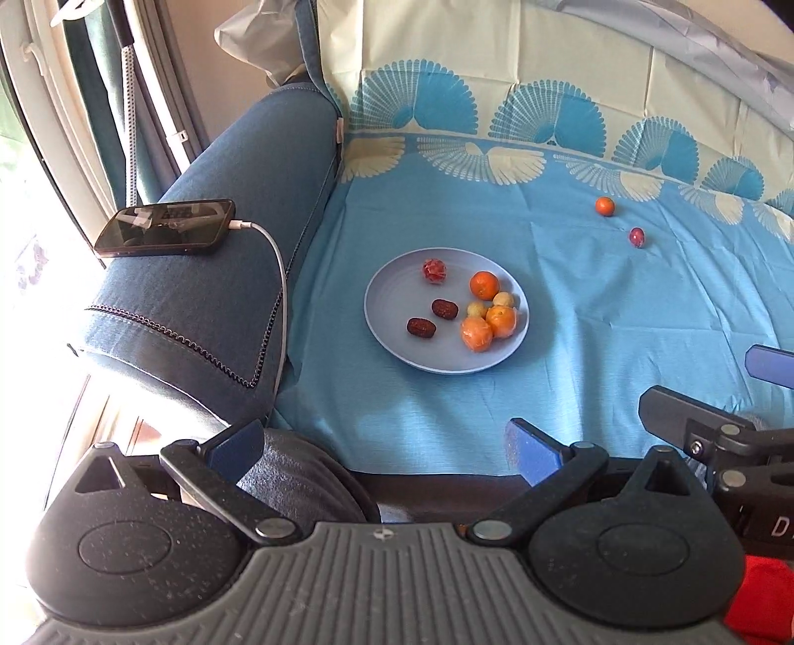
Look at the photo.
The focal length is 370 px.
The real-world width of the pale blue plate is close to 20 centimeters.
The z-distance from the camera to the blue sofa armrest is 29 centimeters.
Between the phone at (177, 227) and the red fruit at (434, 269), the one that comes first in depth is the phone.
